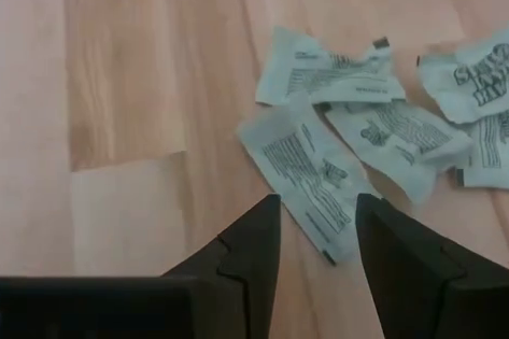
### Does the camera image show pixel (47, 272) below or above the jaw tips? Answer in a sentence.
In the camera image, pixel (47, 272) is below the jaw tips.

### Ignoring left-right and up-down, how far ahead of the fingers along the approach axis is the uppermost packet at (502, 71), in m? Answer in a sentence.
Along the tool axis, the uppermost packet at (502, 71) sits beyond the tool tip by 0.057 meters.

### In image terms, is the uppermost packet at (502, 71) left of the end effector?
No

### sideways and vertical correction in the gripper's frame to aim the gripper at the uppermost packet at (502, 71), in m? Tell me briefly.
Move 0.083 meters to the right and 0.033 meters up.

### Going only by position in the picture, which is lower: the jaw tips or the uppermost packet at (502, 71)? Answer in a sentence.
The jaw tips are lower in the picture.

